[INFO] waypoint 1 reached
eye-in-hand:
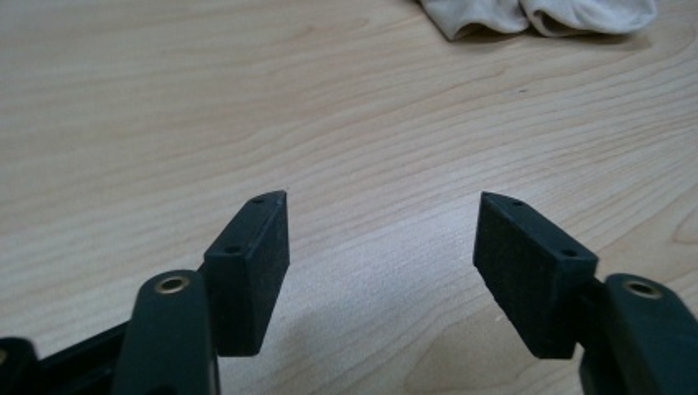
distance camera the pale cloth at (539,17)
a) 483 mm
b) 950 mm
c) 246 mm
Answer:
c
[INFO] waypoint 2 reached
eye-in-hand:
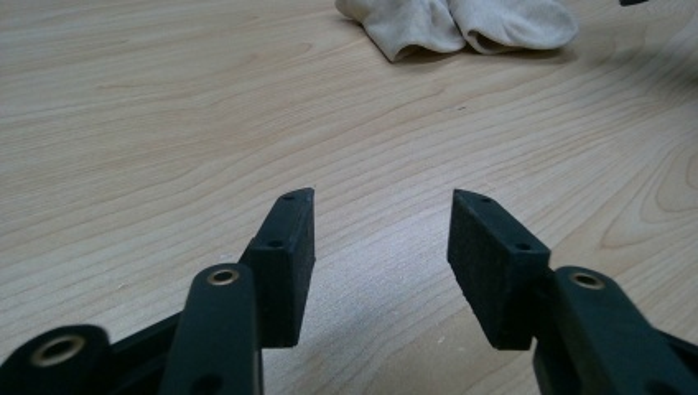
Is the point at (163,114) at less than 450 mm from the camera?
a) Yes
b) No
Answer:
a
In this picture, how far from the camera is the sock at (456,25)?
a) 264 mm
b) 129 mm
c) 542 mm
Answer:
a
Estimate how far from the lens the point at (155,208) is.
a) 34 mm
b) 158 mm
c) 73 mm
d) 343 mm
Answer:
b
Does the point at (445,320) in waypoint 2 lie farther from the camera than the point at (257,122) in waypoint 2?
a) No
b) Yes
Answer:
a
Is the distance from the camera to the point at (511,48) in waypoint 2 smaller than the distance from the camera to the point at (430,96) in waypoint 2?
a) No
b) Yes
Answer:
a
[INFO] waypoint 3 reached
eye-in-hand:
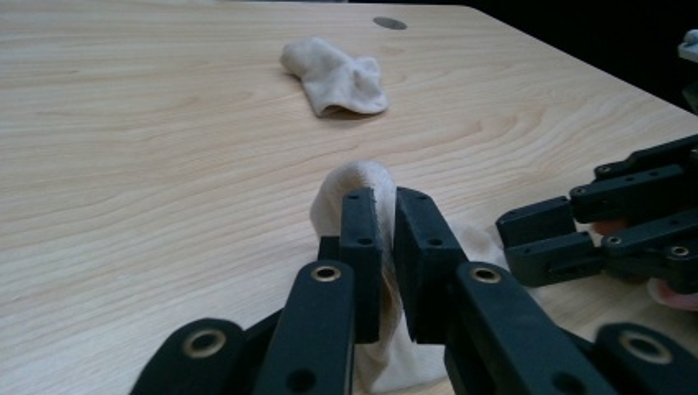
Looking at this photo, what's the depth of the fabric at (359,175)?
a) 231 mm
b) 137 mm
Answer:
b
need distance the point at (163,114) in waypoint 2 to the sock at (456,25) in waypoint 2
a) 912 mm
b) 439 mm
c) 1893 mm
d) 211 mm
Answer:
d
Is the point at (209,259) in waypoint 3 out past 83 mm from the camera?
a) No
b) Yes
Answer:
b
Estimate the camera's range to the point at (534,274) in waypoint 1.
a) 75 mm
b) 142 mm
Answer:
a
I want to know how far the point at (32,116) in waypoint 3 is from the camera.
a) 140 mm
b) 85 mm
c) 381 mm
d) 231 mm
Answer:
d
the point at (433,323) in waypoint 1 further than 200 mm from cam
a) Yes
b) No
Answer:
b
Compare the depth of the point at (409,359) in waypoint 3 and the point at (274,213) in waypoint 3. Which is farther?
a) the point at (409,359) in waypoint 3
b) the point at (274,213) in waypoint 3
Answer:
b
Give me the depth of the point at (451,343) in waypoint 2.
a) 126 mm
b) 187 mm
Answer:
a
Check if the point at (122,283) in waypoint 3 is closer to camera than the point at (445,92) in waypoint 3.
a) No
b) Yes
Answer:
b
